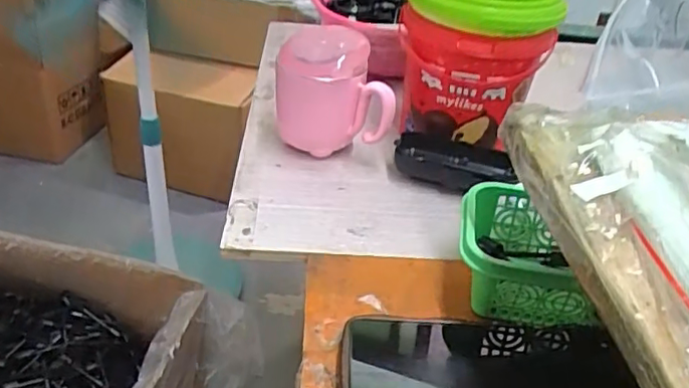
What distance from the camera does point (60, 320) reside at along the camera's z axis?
85.5cm

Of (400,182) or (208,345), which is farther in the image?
(208,345)

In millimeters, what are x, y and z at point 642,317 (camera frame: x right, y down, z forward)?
(108, 45, 223)

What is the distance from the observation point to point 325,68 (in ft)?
1.624

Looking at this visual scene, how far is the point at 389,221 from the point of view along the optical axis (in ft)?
1.597

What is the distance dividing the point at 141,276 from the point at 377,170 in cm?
40.6

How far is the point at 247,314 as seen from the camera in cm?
82.3

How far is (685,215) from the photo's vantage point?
0.252 m

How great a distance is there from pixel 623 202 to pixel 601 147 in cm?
4.2

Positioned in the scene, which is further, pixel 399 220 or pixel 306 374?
pixel 399 220

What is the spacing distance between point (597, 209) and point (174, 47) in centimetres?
157.5

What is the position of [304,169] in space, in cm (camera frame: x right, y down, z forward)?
(-3.5, -2.2, 53.8)

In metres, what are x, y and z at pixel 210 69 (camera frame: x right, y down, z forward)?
(-0.359, -0.332, 1.648)

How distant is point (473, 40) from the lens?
1.598 feet

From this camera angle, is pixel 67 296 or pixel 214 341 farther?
pixel 67 296

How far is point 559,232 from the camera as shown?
285 mm

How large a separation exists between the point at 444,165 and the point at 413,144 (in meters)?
0.035

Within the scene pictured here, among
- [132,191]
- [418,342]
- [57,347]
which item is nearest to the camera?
[418,342]

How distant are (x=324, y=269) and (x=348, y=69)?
0.170 meters

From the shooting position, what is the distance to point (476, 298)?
393mm

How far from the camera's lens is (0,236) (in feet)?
2.763

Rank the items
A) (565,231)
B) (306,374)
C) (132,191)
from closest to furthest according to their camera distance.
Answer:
(565,231)
(306,374)
(132,191)

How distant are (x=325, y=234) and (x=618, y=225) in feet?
0.791
